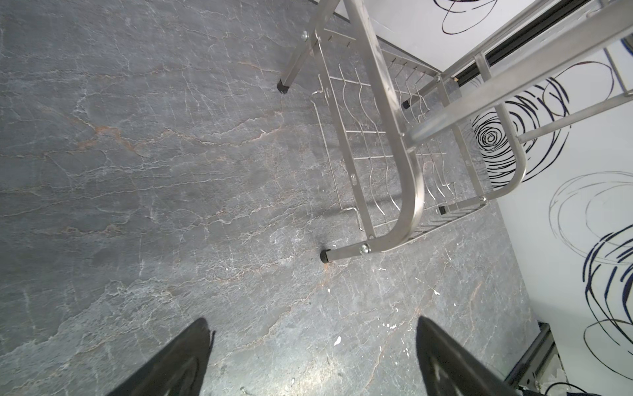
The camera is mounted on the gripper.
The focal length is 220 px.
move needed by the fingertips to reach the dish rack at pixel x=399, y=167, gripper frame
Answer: Right: 67 mm, up: 33 mm, forward: 102 mm
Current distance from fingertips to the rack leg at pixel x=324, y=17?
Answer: Around 265 mm
